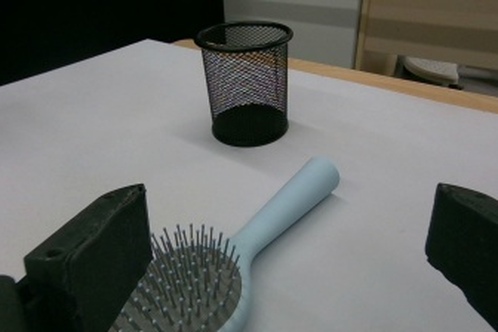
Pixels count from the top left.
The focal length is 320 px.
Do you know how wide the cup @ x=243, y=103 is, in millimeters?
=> 75
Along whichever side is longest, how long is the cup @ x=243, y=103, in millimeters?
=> 127
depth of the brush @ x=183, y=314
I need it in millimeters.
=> 163
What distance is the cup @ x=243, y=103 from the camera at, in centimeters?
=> 29.6
